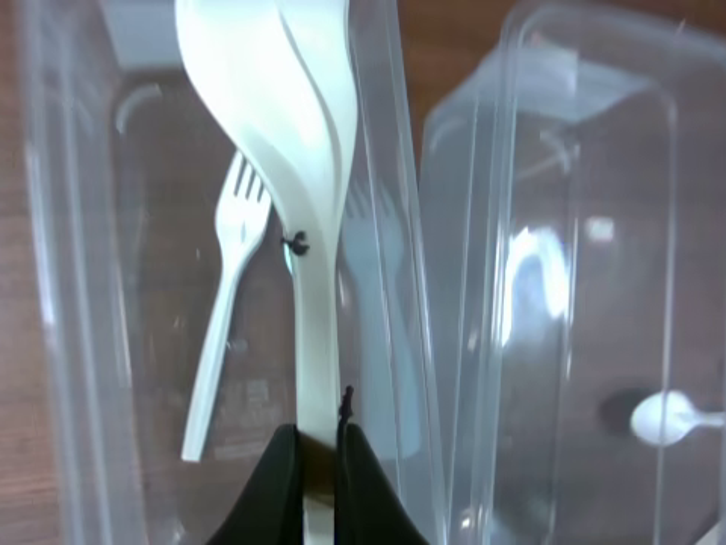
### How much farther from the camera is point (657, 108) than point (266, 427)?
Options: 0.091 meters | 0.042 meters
0.091 meters

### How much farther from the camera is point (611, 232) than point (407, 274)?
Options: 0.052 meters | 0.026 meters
0.052 meters

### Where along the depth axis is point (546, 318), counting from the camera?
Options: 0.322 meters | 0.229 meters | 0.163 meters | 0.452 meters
0.322 meters

